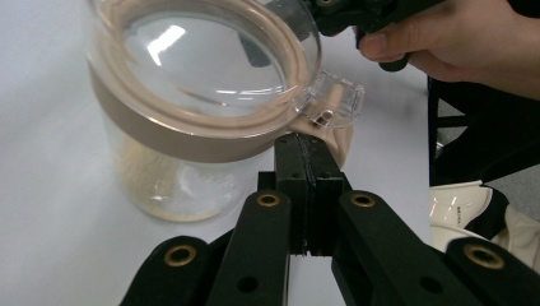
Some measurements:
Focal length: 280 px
Q: Let me know the depth of the spot at pixel [366, 194]. In m, please.
A: Roughly 0.076 m.
Q: Give me the range from the camera to the spot at pixel [282, 225]. In m, please.
A: 0.065 m, roughly.
Q: Check the photo: how much farther is the spot at pixel [40, 129] than the spot at pixel [77, 259] in m?
A: Roughly 0.023 m.
Q: Estimate the camera's range to the spot at pixel [102, 120]. In m, please.
A: Close to 0.169 m.
Q: Depth comparison between the spot at pixel [259, 144] and the spot at pixel [84, 144]: which is farther?
A: the spot at pixel [84, 144]
Q: What distance separates the spot at pixel [259, 144] from the spot at pixel [40, 129] in m?
A: approx 0.133 m
Q: Length of the straight line joining the spot at pixel [366, 194] and the spot at pixel [102, 120] in m?
A: Straight line: 0.163 m.
